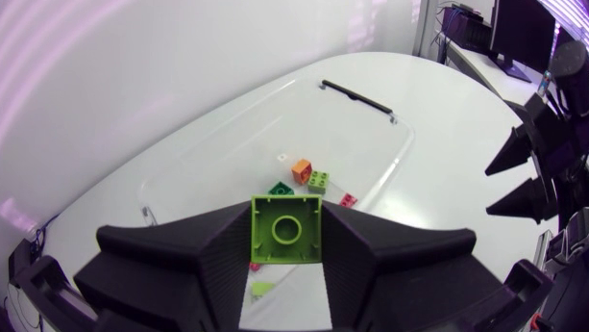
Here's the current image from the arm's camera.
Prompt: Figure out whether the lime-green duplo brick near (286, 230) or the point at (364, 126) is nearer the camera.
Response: the lime-green duplo brick near (286, 230)

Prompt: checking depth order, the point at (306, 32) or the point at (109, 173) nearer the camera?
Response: the point at (109, 173)

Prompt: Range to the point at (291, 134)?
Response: approximately 0.339 meters

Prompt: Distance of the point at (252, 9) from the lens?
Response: approximately 0.449 meters

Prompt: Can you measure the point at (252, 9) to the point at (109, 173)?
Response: approximately 0.600 meters

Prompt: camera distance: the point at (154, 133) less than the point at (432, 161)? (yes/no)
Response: no

